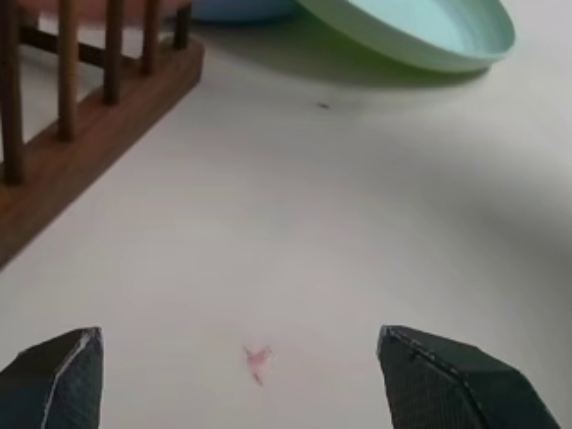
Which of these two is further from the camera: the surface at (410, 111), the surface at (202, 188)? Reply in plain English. As for the surface at (410, 111) and the surface at (202, 188), the farther away is the surface at (410, 111).
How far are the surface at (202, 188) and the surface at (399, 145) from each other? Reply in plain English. The segment joining the surface at (202, 188) and the surface at (399, 145) has a length of 11.6 cm.
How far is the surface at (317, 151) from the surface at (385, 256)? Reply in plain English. The Euclidean distance from the surface at (317, 151) to the surface at (385, 256) measures 8.0 cm.
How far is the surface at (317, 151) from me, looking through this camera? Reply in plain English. Along the camera's viewing axis, the surface at (317, 151) is 35.2 cm out.
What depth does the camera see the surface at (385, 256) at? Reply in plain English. In camera coordinates, the surface at (385, 256) has a depth of 29.2 cm.
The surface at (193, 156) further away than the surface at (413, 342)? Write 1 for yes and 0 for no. 1
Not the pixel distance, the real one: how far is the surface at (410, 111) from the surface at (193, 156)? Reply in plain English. As the crow flies, the surface at (410, 111) to the surface at (193, 156) is 13.9 cm.
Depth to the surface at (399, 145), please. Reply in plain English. The z-distance from the camera to the surface at (399, 145) is 37.3 cm.
